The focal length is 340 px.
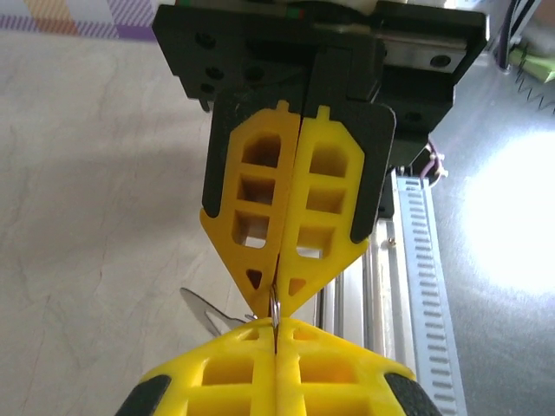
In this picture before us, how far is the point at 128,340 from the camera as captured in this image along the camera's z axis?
332 mm

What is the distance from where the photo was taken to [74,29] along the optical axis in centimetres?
70.7

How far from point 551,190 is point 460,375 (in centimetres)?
29.0

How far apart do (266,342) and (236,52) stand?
0.086 m

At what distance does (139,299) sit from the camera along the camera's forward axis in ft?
1.165

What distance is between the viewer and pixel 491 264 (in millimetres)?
384

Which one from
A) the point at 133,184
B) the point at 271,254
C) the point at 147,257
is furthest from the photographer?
the point at 133,184

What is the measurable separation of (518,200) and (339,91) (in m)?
0.448

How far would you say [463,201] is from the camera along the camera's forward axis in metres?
0.431

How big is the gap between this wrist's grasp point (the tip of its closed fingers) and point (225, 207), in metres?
0.039

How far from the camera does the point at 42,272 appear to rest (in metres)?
0.369

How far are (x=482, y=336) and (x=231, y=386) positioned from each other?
0.367 meters

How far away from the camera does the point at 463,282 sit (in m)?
0.371

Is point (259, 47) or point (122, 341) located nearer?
point (259, 47)

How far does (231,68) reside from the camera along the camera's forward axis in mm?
114

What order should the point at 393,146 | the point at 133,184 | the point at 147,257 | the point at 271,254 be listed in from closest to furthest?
the point at 271,254
the point at 393,146
the point at 147,257
the point at 133,184

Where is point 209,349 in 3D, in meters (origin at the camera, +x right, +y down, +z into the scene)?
(-0.014, 0.031, 0.074)

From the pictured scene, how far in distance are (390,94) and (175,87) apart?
0.500 metres

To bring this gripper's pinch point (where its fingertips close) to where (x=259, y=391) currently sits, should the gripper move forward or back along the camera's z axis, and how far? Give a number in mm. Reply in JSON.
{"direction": "back", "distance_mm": 33}

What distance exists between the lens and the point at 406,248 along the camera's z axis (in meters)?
0.394

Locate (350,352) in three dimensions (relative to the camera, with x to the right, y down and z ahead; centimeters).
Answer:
(1.7, 3.0, 7.2)

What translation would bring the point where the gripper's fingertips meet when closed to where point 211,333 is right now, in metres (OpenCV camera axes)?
(-0.062, 0.088, 0.244)

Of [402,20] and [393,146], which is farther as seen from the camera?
[393,146]

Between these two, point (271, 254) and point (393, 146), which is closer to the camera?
point (271, 254)

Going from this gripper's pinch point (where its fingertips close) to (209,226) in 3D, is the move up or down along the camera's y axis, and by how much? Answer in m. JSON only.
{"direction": "up", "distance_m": 0.030}

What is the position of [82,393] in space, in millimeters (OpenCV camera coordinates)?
(-172, 167, 306)

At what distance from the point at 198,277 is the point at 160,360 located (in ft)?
0.290
